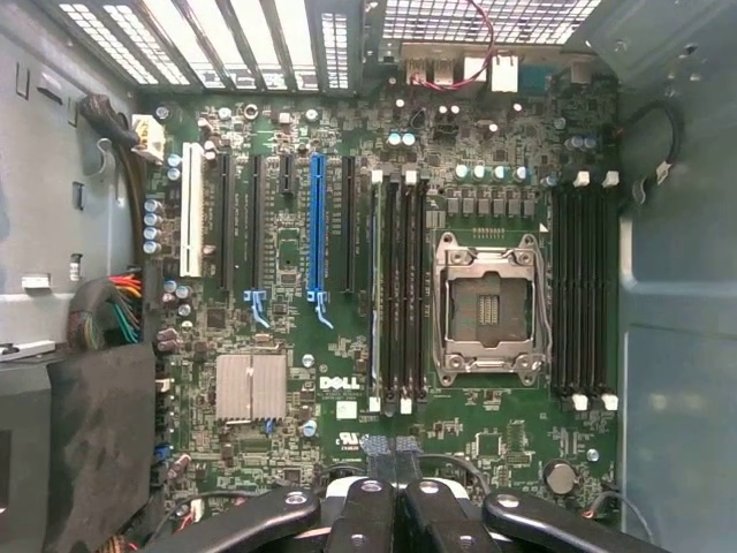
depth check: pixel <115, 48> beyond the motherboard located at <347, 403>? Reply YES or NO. NO
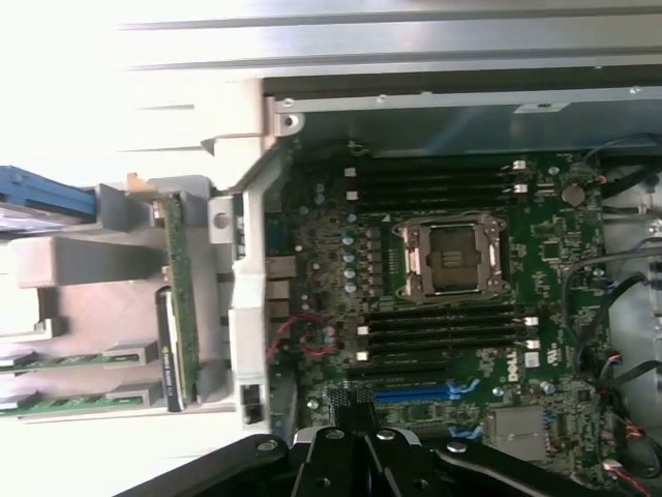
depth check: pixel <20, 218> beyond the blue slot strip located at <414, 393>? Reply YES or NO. NO
